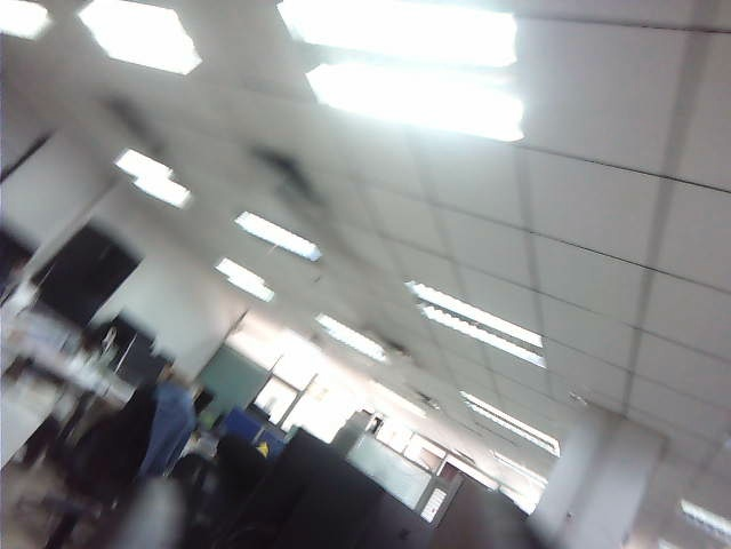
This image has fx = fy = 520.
Question: distance camera the point at <121, 531>
Answer in metres.
Answer: 0.084

